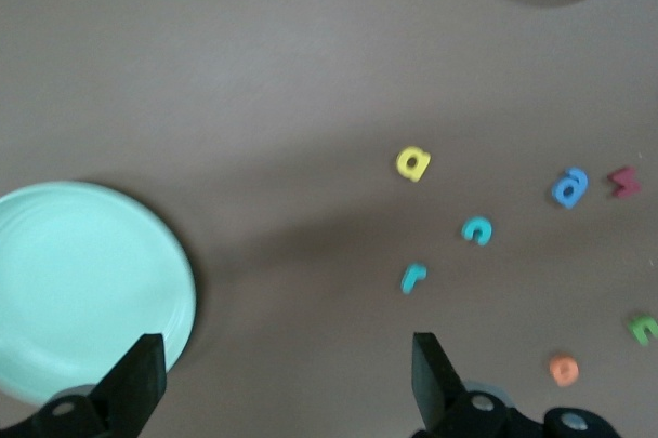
Q1. left/right distance from the fingertips to the green plate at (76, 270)
A1. 197 millimeters left

Q2. Along the line the hand is pointing, how far ahead of the fingertips does the green plate lie?
A2. 192 millimeters

